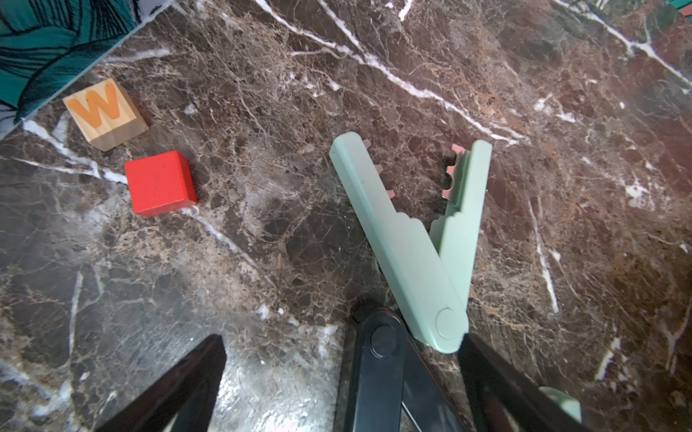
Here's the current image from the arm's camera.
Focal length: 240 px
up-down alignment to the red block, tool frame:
Up: 4 centimetres
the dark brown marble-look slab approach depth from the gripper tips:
20 centimetres
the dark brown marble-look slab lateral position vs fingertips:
Right: 21 centimetres
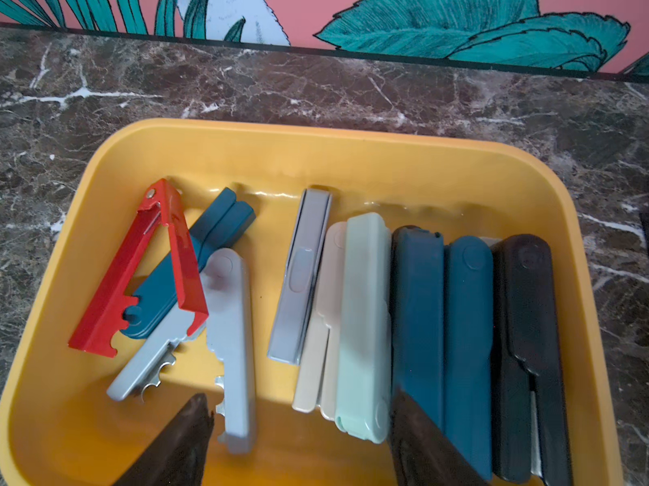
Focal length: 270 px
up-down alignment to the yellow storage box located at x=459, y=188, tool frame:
Up: 3 centimetres
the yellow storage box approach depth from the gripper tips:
17 centimetres
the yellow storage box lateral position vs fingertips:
Right: 14 centimetres
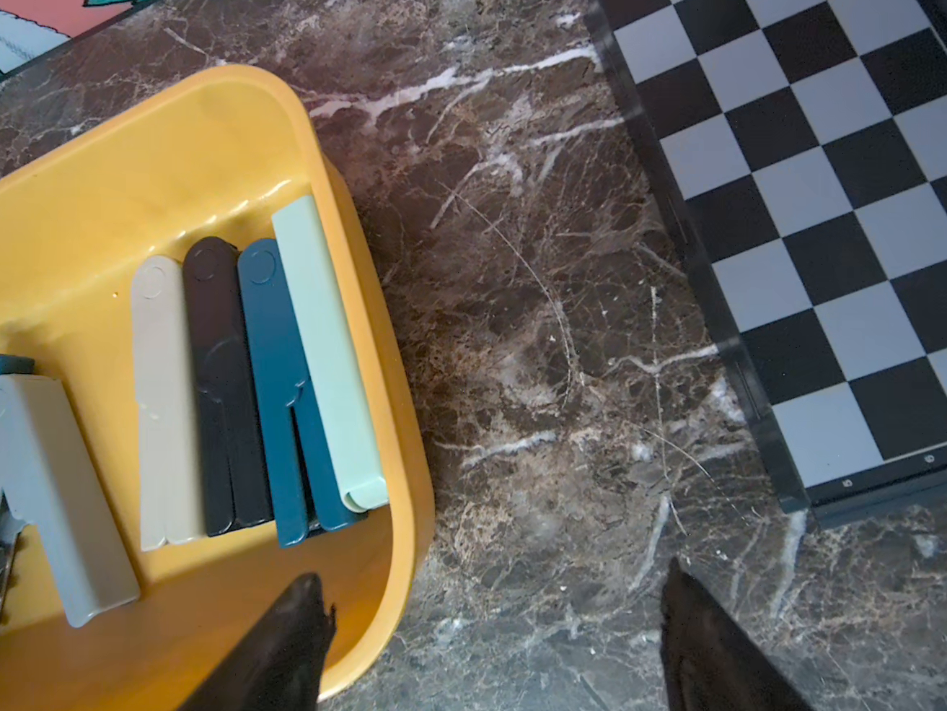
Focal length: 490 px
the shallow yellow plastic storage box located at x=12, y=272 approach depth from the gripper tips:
20 centimetres
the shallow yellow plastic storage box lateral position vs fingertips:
Left: 28 centimetres
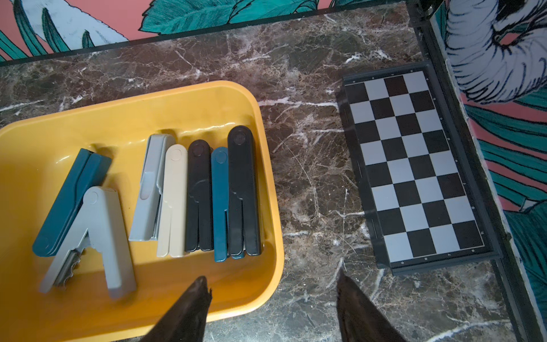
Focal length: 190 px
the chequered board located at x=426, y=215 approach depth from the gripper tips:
13 centimetres
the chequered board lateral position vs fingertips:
Right: 19 centimetres
